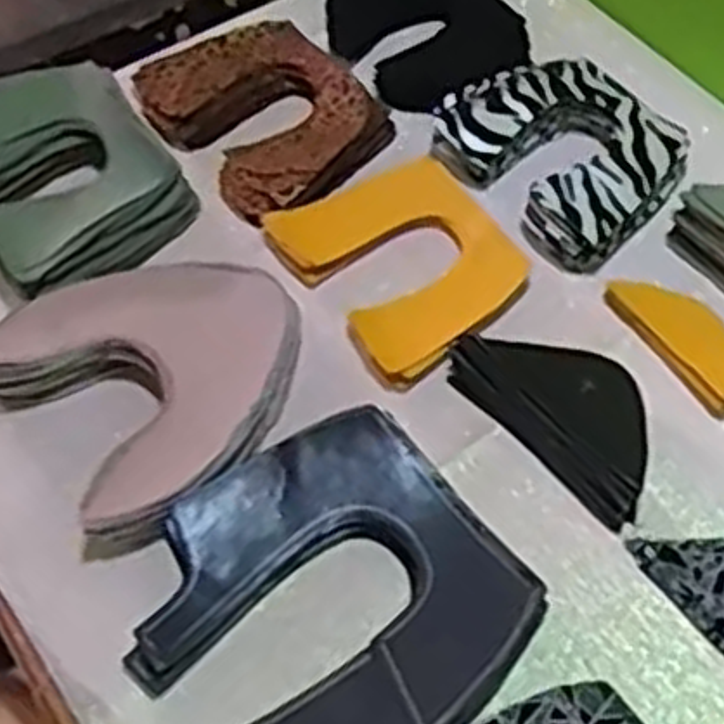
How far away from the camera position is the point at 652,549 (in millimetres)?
659

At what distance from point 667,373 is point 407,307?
6.76 inches

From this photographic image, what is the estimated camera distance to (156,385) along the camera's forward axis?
740mm

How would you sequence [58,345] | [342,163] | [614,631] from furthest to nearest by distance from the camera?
[342,163] → [58,345] → [614,631]

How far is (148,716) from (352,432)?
0.18 metres

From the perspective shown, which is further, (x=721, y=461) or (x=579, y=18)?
(x=579, y=18)

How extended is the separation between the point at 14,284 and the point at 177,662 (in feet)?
0.88

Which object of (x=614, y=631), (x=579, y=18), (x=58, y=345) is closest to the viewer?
(x=614, y=631)

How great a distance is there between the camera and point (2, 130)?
83.0cm

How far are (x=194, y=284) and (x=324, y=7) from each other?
1.037ft

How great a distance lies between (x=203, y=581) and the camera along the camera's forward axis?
65.5 centimetres

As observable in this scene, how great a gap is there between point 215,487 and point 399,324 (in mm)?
157

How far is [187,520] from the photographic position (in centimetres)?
66.5

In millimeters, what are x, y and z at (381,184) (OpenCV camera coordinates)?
(14, -125, 824)

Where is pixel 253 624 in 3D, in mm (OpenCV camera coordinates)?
(-58, 143, 675)

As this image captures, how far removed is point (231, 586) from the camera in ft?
2.16

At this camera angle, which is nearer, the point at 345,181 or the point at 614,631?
the point at 614,631

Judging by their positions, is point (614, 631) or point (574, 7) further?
point (574, 7)

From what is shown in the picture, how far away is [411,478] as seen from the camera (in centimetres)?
67.2

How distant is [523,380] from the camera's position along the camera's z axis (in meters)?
0.72

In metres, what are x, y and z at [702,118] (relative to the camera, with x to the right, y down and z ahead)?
(0.278, -0.198, 0.925)

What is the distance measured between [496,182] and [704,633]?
0.36 metres

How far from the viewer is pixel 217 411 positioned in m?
0.69
